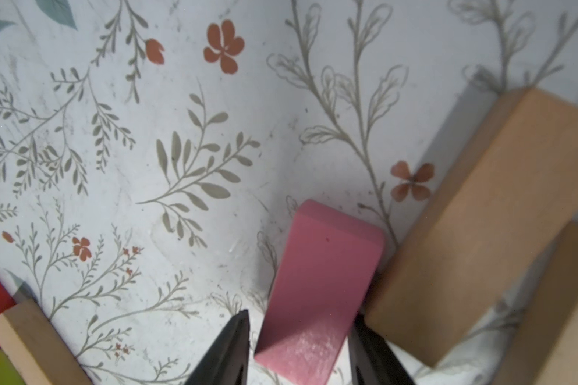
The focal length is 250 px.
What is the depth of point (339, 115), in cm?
8.4
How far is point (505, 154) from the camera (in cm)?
6.1
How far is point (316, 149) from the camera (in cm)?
8.8
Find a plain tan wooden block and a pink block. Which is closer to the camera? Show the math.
Plain tan wooden block: at (46, 364), depth ≈ 14.5 cm
Pink block: at (340, 274), depth ≈ 7.9 cm
Depths: 7.9 < 14.5
Closer to the camera: pink block
